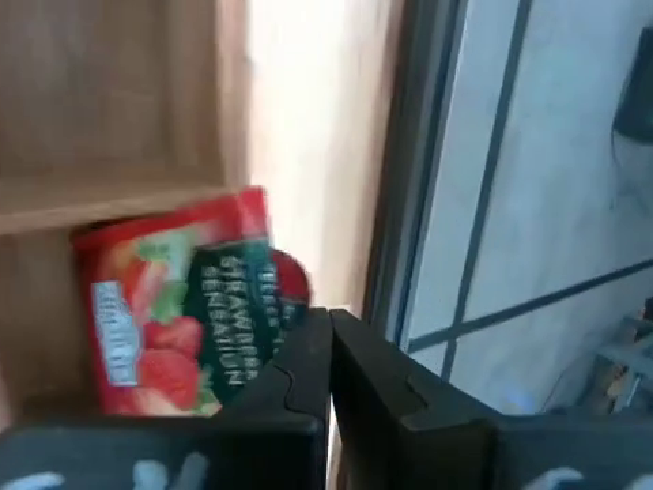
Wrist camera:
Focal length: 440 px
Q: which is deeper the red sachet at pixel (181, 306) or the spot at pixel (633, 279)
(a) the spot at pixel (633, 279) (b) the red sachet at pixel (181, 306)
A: (a) the spot at pixel (633, 279)
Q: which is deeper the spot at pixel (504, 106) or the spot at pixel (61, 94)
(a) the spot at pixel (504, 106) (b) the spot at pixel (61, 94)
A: (a) the spot at pixel (504, 106)
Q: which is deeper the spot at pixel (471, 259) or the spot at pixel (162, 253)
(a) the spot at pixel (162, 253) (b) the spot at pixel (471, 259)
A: (b) the spot at pixel (471, 259)
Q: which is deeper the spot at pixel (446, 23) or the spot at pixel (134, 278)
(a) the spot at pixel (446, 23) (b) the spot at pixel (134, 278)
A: (a) the spot at pixel (446, 23)
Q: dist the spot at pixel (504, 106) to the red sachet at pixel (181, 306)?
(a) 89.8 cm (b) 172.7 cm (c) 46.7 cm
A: (b) 172.7 cm
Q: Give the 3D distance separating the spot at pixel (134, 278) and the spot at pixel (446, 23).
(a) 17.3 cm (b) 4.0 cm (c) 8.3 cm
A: (a) 17.3 cm
